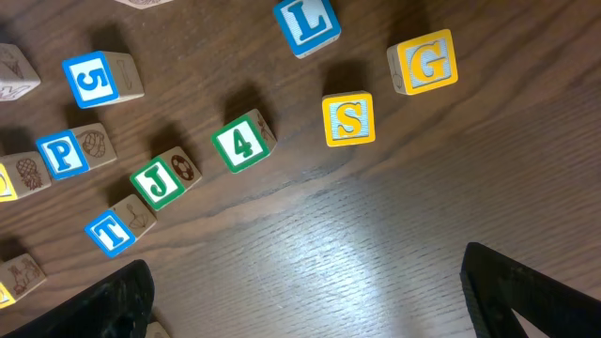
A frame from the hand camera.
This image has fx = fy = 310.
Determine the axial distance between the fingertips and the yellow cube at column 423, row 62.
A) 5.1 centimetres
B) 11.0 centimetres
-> B) 11.0 centimetres
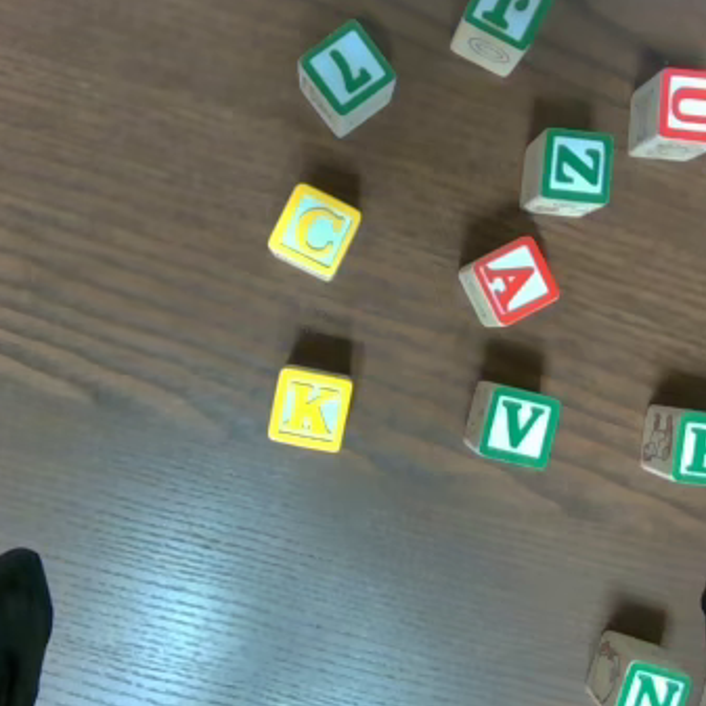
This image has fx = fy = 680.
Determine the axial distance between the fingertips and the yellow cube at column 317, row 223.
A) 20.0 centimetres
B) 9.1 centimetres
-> A) 20.0 centimetres
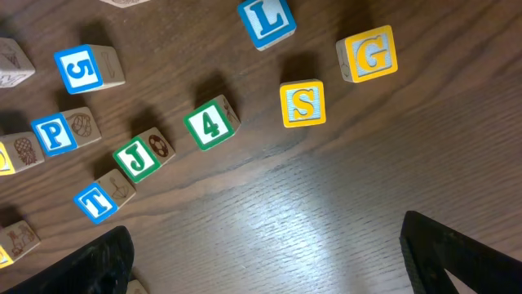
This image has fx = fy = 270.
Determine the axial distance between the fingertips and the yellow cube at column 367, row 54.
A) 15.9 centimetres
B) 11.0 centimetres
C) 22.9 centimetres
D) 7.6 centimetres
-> B) 11.0 centimetres
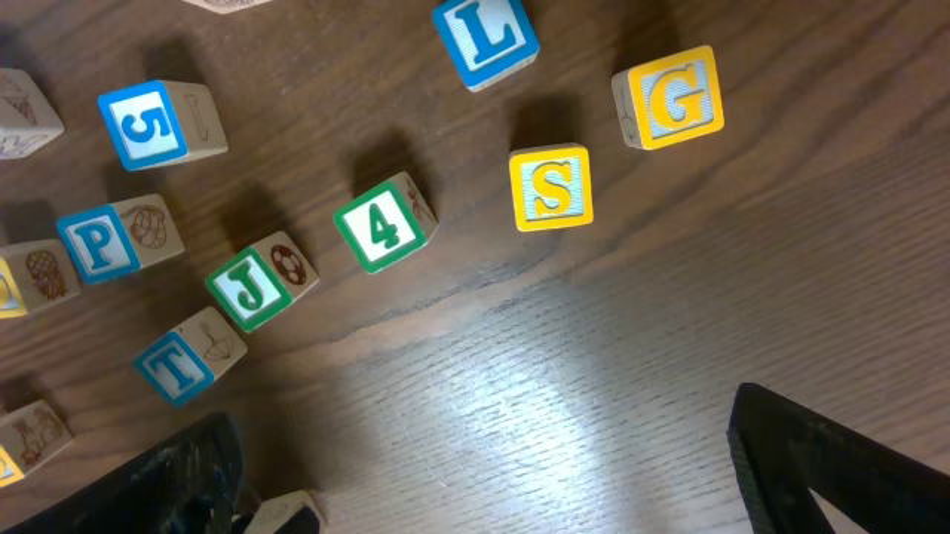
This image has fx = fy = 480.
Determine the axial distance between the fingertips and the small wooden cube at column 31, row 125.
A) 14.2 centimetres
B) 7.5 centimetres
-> A) 14.2 centimetres
